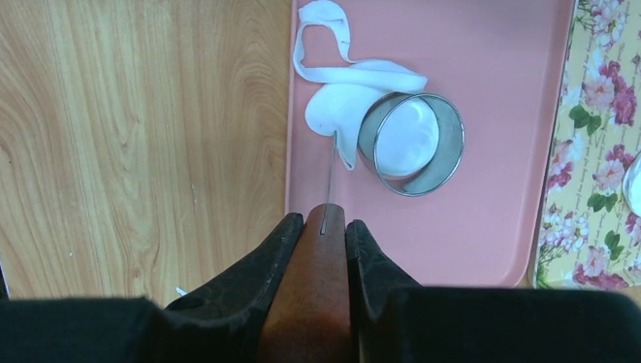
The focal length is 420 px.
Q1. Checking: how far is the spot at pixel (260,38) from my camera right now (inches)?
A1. 10.6in, roughly.

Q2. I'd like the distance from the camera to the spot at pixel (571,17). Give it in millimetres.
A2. Its depth is about 319mm.

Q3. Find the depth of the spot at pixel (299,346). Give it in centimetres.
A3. About 7.9cm.

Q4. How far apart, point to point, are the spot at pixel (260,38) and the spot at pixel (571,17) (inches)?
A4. Close to 9.8in.

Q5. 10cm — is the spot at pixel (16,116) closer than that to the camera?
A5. nope

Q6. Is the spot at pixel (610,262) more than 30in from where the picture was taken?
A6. nope

